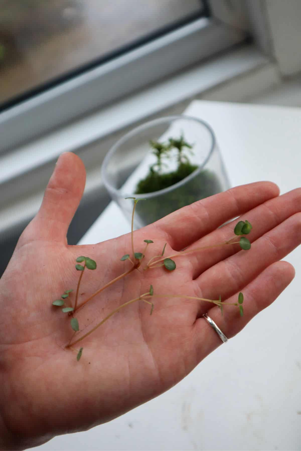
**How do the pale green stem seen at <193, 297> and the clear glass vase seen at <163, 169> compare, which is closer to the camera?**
pale green stem

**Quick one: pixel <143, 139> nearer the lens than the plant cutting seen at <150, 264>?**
no

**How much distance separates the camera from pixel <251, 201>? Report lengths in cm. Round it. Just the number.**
42

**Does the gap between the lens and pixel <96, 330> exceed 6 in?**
yes

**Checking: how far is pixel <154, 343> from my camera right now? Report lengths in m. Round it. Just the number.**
0.38

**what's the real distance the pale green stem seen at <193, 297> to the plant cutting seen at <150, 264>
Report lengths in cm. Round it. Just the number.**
4

